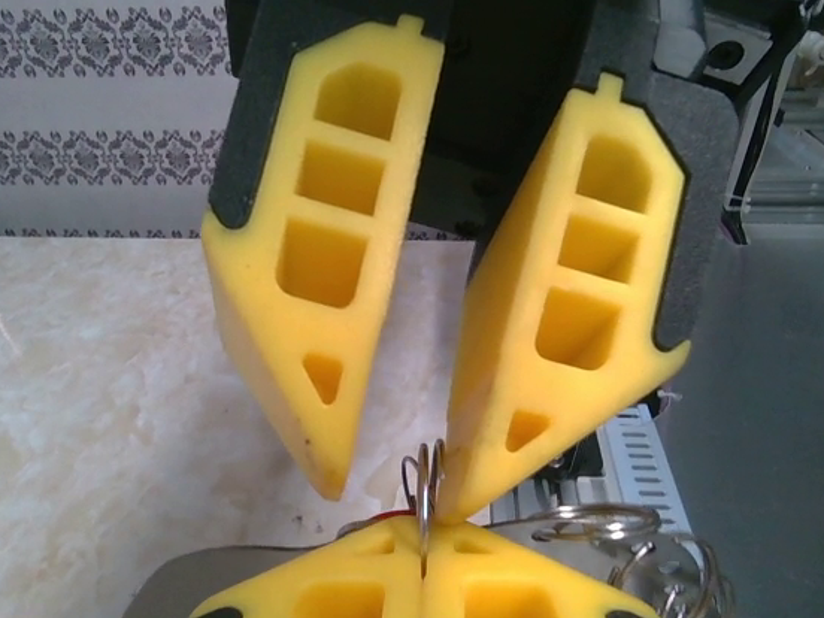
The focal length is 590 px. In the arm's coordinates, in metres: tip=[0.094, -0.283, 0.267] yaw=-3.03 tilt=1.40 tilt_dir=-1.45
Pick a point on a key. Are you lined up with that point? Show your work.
Key: at (382, 524)
Where the gripper would land if it went straight down: (423, 547)
Gap right in the picture ≈ -0.006 m
Gap up in the picture ≈ -0.002 m
Picture right, in the arm's axes = (cos(yaw), sin(yaw)) = (cos(-3.03), sin(-3.03)) = (-0.994, -0.111)
Picture up, in the arm's axes = (-sin(yaw), cos(yaw)) = (0.111, -0.994)
Move = gap right × picture right + gap up × picture up = -0.006 × (-0.994, -0.111) + (-0.002) × (0.111, -0.994) = (0.006, 0.003) m
Goal = tip + move = (0.094, -0.283) + (0.006, 0.003) = (0.100, -0.280) m
Distance to move = √(0.006² + 0.003²) = 0.007 m
Lined up (within 0.02 m)? 0.007 < 0.02, so yes
